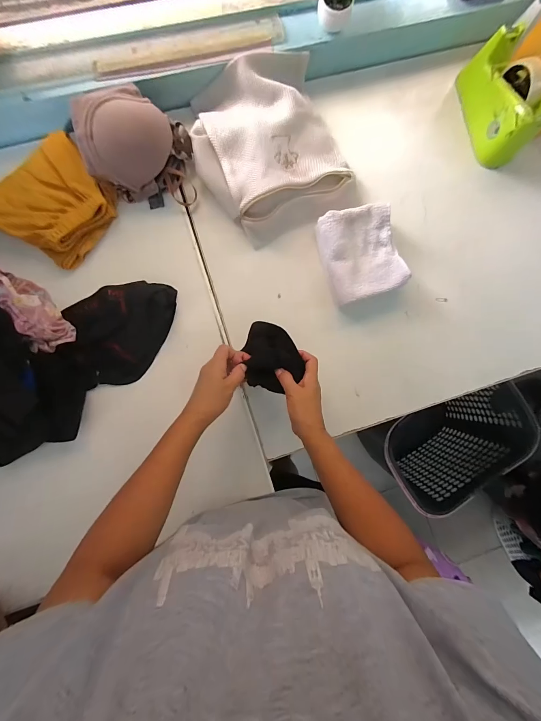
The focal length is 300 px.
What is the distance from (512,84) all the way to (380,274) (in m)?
0.427

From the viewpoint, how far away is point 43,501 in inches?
22.37

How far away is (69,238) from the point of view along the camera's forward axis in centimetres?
51.5

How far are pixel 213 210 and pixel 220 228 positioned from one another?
3.6 cm

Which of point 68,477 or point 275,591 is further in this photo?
point 68,477

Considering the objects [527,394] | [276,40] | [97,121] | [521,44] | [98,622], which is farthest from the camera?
[527,394]

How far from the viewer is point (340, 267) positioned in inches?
21.27

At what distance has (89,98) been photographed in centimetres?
45.7

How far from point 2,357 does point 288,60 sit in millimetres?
704

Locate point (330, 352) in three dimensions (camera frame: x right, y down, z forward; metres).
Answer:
(0.116, -0.015, 0.582)

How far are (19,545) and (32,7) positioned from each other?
0.903 meters

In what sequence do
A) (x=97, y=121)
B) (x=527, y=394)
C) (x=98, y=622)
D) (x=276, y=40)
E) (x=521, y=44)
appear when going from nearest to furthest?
(x=98, y=622), (x=97, y=121), (x=276, y=40), (x=521, y=44), (x=527, y=394)

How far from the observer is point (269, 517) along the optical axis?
401 millimetres

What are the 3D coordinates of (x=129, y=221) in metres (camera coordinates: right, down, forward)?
(-0.262, -0.258, 0.560)

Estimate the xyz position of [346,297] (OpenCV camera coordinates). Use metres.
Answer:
(0.138, -0.114, 0.544)

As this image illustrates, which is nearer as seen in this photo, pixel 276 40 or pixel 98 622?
pixel 98 622

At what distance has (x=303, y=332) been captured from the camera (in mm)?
577

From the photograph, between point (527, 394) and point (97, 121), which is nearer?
point (97, 121)

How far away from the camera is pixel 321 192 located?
548mm

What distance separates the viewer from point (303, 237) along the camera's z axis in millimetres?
568

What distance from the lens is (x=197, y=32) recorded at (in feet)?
1.644

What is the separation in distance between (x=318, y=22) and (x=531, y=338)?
70.8cm

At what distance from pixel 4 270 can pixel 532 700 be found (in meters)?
0.796
